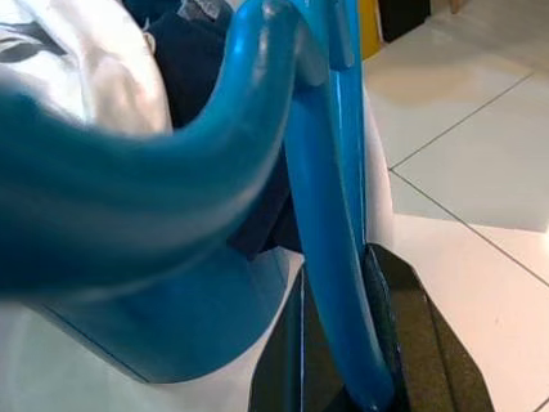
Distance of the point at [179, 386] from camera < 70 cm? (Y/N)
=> Y.
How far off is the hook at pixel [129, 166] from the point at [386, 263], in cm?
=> My estimate is 5.0 cm.
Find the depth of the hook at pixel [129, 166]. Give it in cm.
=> About 5.3 cm from the camera.
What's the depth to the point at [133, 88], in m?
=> Around 0.287 m.
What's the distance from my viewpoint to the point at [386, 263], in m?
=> 0.087 m or so.
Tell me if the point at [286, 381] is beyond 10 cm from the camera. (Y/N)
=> N.
